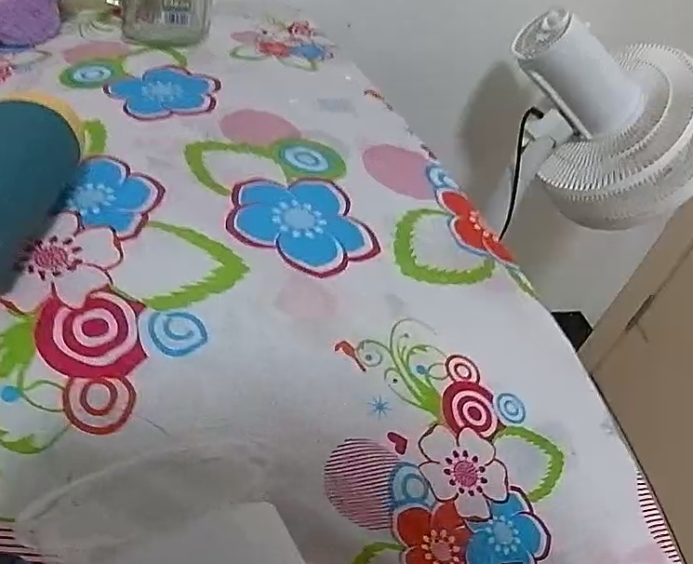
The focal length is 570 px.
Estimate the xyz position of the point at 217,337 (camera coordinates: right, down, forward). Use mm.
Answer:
(-55, 23, 238)

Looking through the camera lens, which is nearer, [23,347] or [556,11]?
[23,347]

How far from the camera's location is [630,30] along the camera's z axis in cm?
79.4

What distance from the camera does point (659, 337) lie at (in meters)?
1.160

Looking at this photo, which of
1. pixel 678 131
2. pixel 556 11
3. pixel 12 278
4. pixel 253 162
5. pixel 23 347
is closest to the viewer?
pixel 23 347

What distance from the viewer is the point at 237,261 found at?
10.82 inches

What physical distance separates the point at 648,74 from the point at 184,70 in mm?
566

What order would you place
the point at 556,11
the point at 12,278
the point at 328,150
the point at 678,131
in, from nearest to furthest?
the point at 12,278 < the point at 328,150 < the point at 678,131 < the point at 556,11

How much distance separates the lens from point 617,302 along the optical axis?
50.64 inches

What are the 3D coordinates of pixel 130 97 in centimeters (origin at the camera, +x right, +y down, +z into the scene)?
(-14.8, -14.0, 38.1)

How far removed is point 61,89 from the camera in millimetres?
376

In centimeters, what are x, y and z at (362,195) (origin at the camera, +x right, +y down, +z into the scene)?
(1.0, -5.2, 34.4)

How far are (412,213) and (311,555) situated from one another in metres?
0.218

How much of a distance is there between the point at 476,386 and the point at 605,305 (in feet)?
4.211

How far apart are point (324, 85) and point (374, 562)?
1.239ft

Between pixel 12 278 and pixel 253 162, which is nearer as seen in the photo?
pixel 12 278

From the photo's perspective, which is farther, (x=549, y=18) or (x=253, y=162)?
(x=549, y=18)

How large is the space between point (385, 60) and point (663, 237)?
0.807 m

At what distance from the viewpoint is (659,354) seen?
1158 millimetres

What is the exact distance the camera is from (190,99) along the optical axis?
0.392m

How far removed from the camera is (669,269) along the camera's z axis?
3.732 ft

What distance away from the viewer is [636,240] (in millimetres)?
1214

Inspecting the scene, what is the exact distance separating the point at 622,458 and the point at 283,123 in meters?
0.296
